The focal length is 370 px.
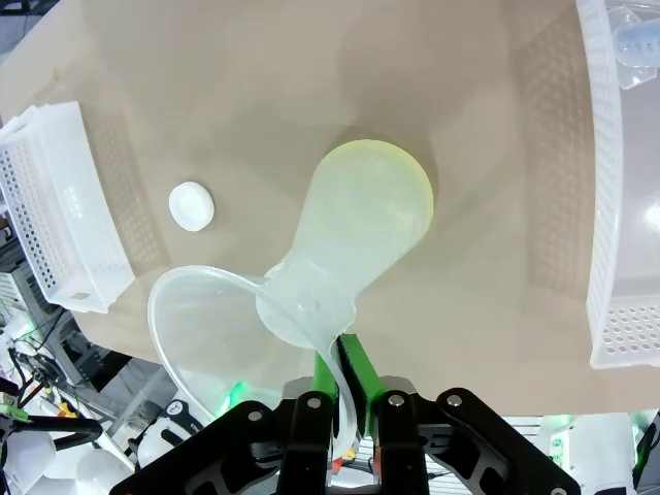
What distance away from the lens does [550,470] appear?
0.07 metres

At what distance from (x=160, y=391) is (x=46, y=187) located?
231.5 cm

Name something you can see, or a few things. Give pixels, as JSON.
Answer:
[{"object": "funnel", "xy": [211, 315]}, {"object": "flask", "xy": [355, 222]}]

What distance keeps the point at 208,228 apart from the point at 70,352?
1601 millimetres

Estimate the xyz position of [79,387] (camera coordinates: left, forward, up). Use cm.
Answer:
(116.4, 139.3, -62.1)

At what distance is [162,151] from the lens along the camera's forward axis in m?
0.37

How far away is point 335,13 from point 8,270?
1635mm

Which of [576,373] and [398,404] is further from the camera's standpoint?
[576,373]

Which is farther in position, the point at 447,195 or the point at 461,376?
the point at 461,376

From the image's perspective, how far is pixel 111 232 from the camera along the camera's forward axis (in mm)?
455

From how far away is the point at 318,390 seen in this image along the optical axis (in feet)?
0.37

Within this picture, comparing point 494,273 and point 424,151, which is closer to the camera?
point 424,151

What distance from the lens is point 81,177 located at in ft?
1.32

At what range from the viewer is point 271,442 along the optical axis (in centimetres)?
9.6

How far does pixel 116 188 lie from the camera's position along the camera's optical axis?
425mm

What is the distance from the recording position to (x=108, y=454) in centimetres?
51.9

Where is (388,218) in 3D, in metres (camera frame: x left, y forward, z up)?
(-0.041, 0.267, 0.025)

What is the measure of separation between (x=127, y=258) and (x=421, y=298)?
1.302 feet
